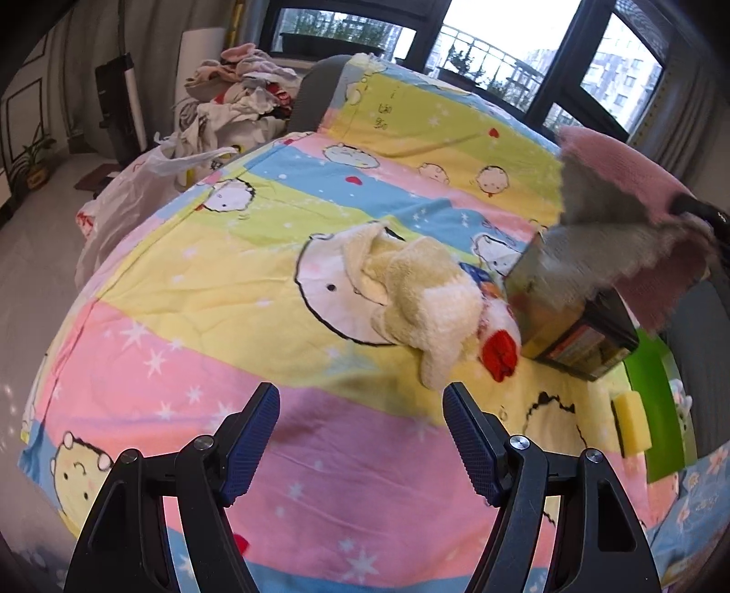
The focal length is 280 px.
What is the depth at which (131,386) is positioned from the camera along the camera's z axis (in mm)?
139

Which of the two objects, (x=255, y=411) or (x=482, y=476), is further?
(x=255, y=411)

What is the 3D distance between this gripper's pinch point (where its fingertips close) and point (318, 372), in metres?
0.073

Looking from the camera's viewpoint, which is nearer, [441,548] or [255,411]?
[255,411]

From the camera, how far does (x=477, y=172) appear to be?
51.5cm

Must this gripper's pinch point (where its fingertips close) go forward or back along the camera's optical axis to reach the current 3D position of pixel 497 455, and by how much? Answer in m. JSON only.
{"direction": "back", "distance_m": 0.062}

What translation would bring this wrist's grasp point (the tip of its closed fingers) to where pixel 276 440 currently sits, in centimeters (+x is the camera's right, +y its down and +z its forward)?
(-5.3, 4.5, 2.6)

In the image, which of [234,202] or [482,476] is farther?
[234,202]

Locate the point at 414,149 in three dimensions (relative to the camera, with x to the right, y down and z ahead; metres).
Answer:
(0.109, -0.336, 0.507)

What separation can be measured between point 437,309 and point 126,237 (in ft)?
1.004

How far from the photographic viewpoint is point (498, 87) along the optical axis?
2.826ft

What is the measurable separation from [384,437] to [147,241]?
27.6 cm

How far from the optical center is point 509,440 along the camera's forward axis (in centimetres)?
7.3

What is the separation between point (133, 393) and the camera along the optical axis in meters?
0.137

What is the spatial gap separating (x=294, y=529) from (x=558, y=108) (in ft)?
5.031

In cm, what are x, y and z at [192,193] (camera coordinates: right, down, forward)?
(-20.1, -14.1, 26.9)

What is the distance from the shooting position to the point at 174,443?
131 mm

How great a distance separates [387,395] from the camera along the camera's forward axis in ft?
0.663

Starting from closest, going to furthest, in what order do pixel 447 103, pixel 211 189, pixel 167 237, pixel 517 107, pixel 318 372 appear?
pixel 318 372 < pixel 167 237 < pixel 211 189 < pixel 447 103 < pixel 517 107

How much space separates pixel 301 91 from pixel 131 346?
0.603 meters

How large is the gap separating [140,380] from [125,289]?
0.288ft

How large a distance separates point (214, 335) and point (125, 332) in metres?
0.077

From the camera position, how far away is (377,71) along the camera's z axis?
42.9 centimetres

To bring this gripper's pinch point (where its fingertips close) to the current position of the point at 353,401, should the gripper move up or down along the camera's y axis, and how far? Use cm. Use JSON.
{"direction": "down", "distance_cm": 2.8}

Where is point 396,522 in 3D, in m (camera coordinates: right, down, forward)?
(0.022, 0.134, 0.142)

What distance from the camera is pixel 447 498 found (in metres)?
0.159

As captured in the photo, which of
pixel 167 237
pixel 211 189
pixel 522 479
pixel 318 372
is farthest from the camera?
pixel 211 189
